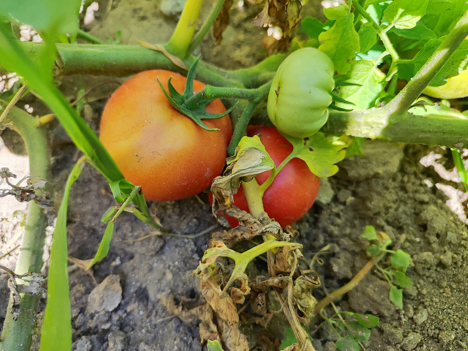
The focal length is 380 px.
measured depth of the ripe red tomato at pixel (163, 138):
8.8 inches
the tomato calyx at pixel (185, 101) z-depth:
9.0 inches
distance from camera to pixel (181, 243):
10.5 inches
less depth (the green unripe tomato at pixel (301, 93) vs pixel (159, 55)):
the green unripe tomato at pixel (301, 93)
line length the tomato calyx at pixel (185, 101) to the green leaf at pixel (340, 38):
3.8 inches
camera range to the dried curled leaf at pixel (240, 171):
8.0 inches
the green leaf at pixel (340, 38) depth value:
8.7 inches
